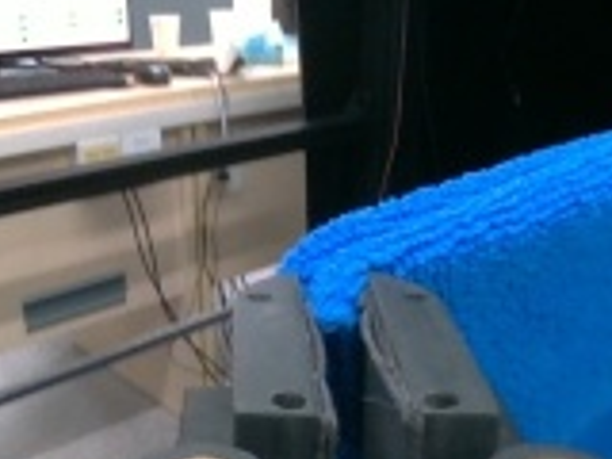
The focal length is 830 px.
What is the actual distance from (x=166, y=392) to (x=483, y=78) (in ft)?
3.167

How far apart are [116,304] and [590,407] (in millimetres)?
1481

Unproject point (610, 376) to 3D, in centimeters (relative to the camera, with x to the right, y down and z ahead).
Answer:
(6.0, 2.9, 16.6)

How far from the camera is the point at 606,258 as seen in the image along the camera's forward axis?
155 mm

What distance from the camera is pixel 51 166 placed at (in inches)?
54.35

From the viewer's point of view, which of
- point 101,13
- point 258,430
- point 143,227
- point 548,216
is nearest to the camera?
point 258,430

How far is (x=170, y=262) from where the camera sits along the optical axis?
64.24 inches

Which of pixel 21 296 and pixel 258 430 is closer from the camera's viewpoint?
pixel 258 430

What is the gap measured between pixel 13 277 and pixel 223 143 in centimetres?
47.8

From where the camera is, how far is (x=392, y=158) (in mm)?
1465

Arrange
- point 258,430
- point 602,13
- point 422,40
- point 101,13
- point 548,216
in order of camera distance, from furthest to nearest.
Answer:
point 101,13, point 422,40, point 602,13, point 548,216, point 258,430

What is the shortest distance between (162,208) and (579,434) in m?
1.466

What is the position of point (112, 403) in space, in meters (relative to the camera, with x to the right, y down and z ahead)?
(-0.453, 0.407, 1.890)

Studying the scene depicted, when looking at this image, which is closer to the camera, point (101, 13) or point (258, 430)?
point (258, 430)

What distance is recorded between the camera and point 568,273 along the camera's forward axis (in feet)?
0.481

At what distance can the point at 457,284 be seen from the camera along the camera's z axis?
0.402 feet

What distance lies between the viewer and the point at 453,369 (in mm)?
83

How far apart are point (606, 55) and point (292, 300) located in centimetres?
133.0

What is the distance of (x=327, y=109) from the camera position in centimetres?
143.5

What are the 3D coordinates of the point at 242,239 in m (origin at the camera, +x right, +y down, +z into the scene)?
(-0.134, 0.022, 1.733)

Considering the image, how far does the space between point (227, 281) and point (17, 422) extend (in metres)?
0.589

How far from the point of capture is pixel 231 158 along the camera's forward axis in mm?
1252

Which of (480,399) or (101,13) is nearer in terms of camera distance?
(480,399)
